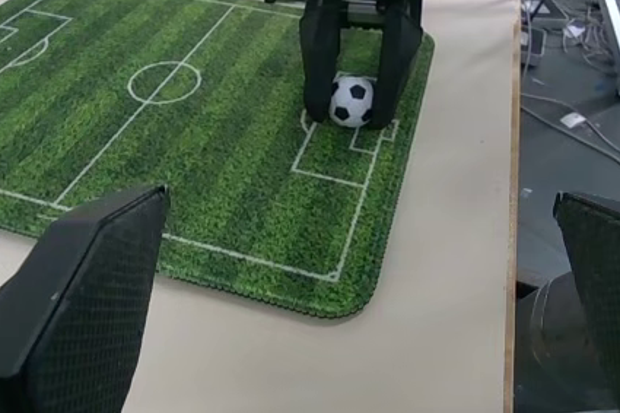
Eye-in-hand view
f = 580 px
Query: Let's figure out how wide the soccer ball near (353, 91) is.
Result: 0.017 m
